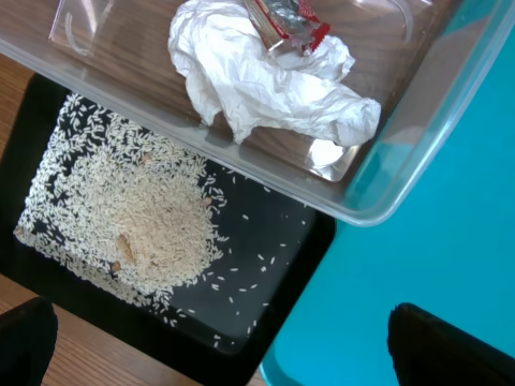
- fingertip plane to the black tray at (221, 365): 0.148 m
- offset from gripper axis to the black tray: left 0.003 m and down 0.211 m
